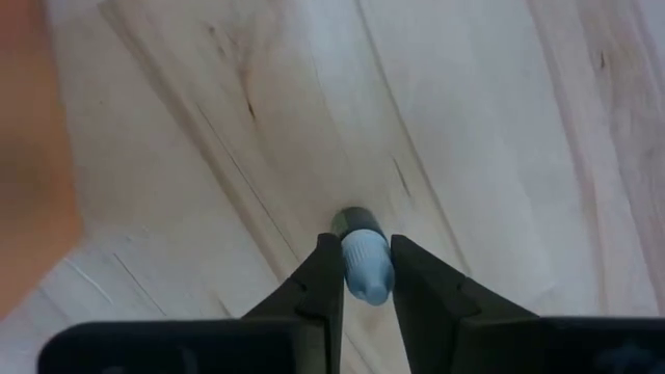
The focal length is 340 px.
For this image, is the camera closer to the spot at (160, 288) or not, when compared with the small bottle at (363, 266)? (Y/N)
N.
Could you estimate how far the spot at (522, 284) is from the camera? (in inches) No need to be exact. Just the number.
6
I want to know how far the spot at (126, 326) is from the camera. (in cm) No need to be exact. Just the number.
4
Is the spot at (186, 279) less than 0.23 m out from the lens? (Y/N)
Y.
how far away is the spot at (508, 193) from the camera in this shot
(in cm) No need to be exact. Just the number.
14
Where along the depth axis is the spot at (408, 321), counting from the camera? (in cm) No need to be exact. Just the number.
8
